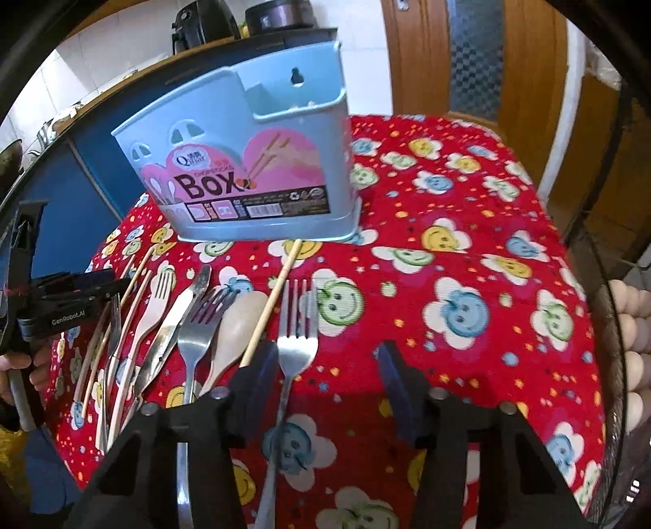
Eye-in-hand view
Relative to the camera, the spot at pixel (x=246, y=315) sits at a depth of 0.147 meters.
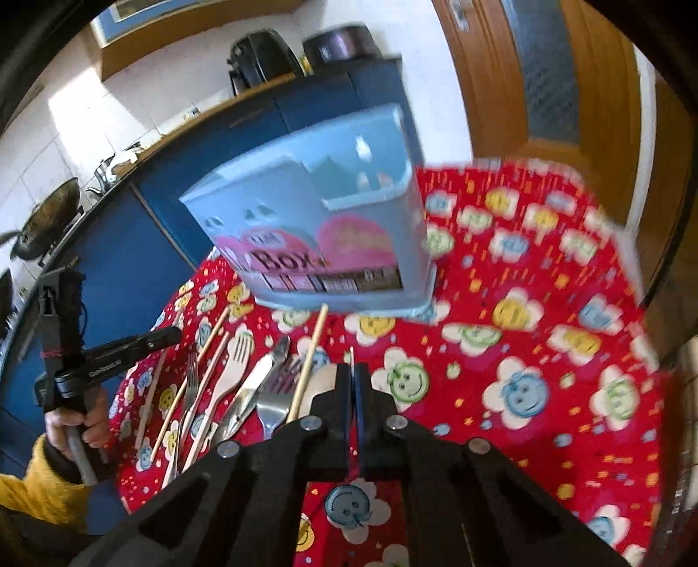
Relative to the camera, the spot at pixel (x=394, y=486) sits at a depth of 0.122 meters.
